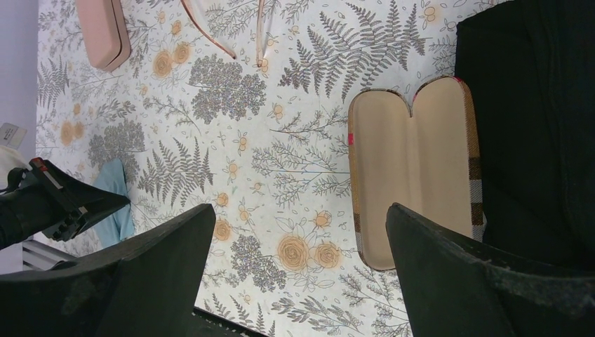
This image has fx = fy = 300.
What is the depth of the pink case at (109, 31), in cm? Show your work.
Physical size ≈ 6.9 cm
Endpoints: (83, 38), (125, 28)
Size in the image = √((125 − 83)² + (38 − 28)²) = 43 px
Distance = focal length × physical size / size in the image = 300 × 6.9 / 43 = 48.1 cm
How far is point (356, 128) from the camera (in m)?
0.256
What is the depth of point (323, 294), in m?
0.328
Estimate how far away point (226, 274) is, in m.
0.390
